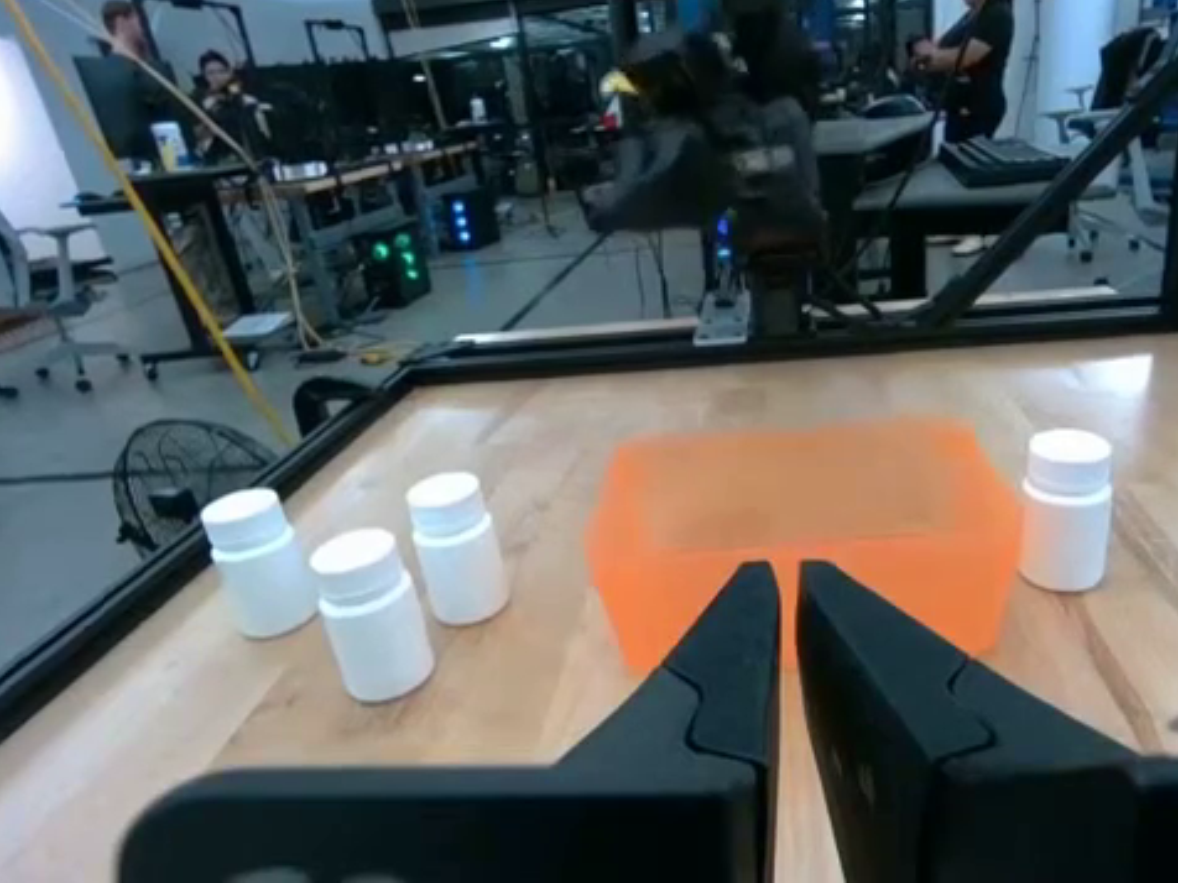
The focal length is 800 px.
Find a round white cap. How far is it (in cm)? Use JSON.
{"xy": [1070, 453], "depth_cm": 36.8}
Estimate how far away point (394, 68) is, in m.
4.243
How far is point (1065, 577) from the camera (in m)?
0.382
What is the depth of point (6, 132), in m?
3.807
